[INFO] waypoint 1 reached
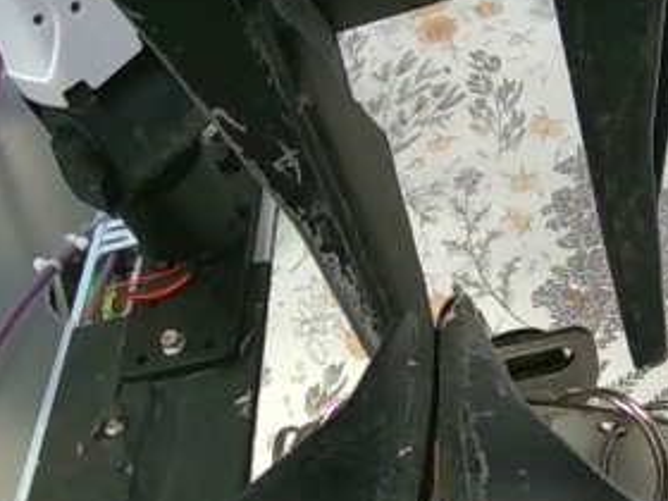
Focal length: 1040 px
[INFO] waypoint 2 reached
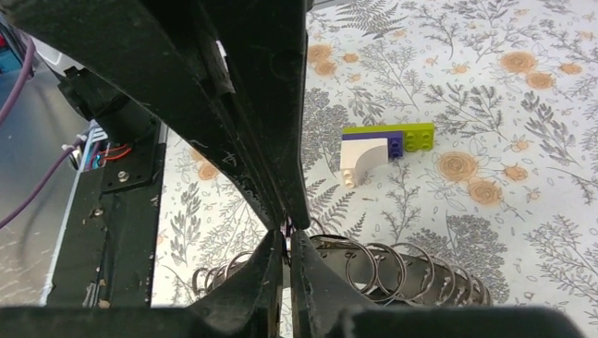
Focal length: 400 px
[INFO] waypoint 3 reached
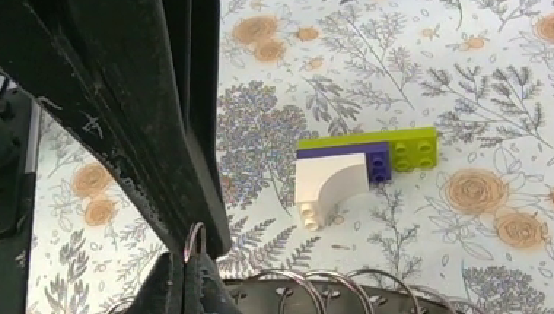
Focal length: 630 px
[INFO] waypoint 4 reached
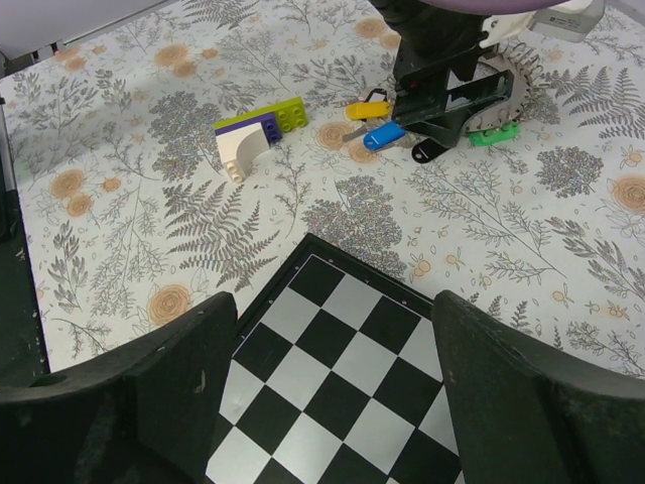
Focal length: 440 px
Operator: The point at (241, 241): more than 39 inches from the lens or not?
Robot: No.
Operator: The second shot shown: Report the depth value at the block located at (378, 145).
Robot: Roughly 16.5 inches.
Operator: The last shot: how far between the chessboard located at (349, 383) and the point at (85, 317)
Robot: It's about 10.0 inches.
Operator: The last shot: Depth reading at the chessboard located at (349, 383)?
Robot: Its depth is about 12.4 inches.
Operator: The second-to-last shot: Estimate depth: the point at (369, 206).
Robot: It's roughly 18.1 inches from the lens.
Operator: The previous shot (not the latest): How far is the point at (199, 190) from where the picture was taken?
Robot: Its depth is about 6.2 inches.
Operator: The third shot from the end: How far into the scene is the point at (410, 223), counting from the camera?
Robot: The camera is 15.4 inches from the point at (410, 223).
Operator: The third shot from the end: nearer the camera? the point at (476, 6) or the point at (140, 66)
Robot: That's the point at (140, 66).
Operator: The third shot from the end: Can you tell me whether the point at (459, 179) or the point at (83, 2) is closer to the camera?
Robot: That would be the point at (83, 2).
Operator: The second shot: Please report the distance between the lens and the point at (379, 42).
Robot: About 22.9 inches from the camera.
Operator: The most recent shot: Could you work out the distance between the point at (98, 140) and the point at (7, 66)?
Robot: About 11.7 inches apart.
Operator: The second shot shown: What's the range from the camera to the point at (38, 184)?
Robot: The depth is 20.6 inches.
